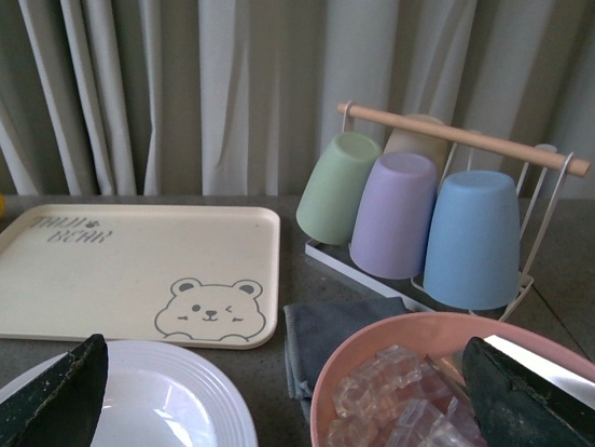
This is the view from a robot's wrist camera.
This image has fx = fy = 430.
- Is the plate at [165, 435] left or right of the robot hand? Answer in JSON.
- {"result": "left"}
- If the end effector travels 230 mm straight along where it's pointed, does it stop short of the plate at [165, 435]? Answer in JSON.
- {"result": false}
